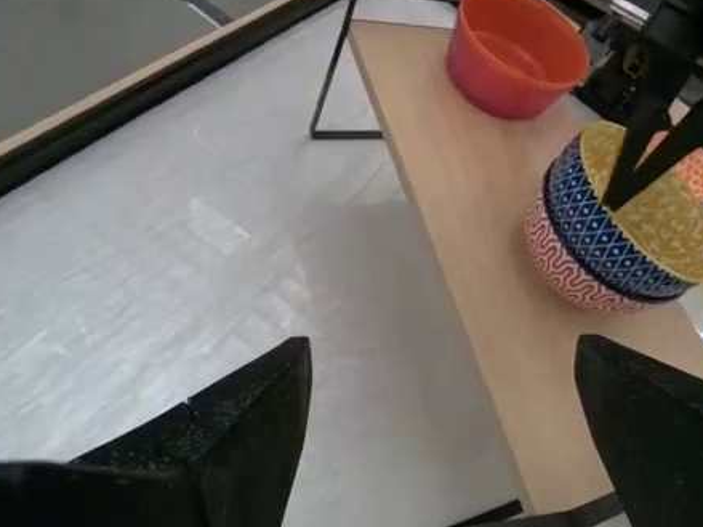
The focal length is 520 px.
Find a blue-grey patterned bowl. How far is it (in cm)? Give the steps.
Position in the image: (601, 247)
Edges: (552, 165), (655, 300)
Size in pixels = √((655 - 552)² + (300 - 165)²) = 170 px
True size ≈ 10.3 cm
Distance from the camera = focal length × true size / size in pixels = 520 × 10.3 / 170 = 31.5 cm
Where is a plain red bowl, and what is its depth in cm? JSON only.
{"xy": [518, 53], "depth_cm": 45.6}
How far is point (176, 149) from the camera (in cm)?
48.5
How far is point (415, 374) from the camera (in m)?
0.460
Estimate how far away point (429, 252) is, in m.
0.347
